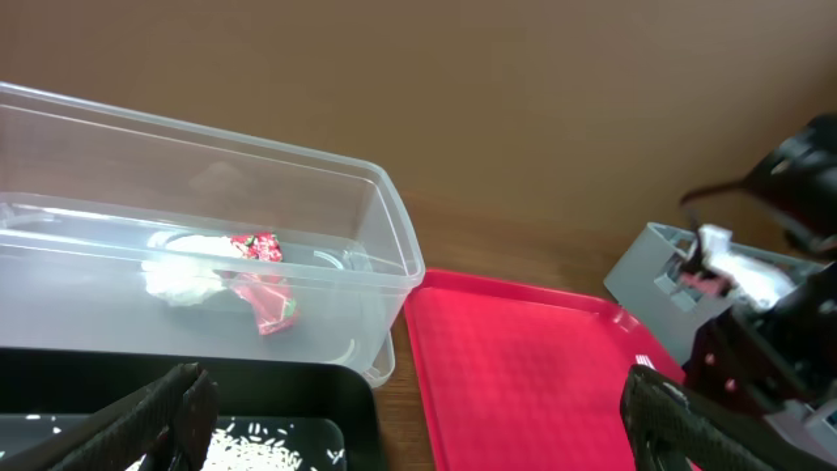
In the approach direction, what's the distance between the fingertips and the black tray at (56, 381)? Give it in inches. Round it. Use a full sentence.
Depth-wise, along the approach, the black tray at (56, 381) lies in front of the fingers by 4 in.
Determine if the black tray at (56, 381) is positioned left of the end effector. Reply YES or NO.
YES
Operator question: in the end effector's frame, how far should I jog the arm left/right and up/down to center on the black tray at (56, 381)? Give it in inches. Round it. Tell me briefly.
Go 7 in to the left and 4 in down.
